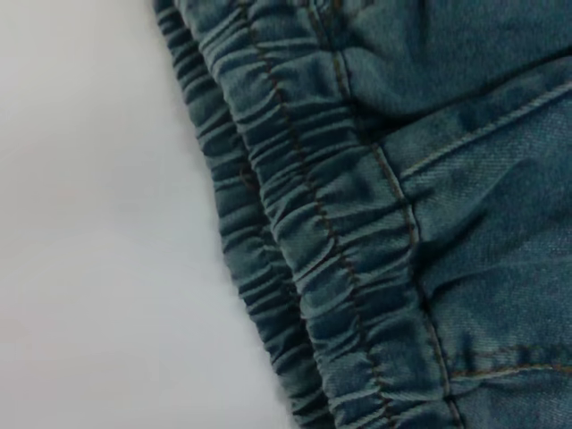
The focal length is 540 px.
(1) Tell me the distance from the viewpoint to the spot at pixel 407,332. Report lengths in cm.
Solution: I'd say 19.4 cm.
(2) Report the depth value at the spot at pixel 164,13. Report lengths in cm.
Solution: 20.6 cm, roughly.
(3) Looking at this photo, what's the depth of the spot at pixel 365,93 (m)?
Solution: The depth is 0.192 m.
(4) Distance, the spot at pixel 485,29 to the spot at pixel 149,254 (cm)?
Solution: Around 14.8 cm.
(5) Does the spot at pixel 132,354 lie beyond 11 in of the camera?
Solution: No.
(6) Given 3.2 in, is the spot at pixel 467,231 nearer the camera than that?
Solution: No.
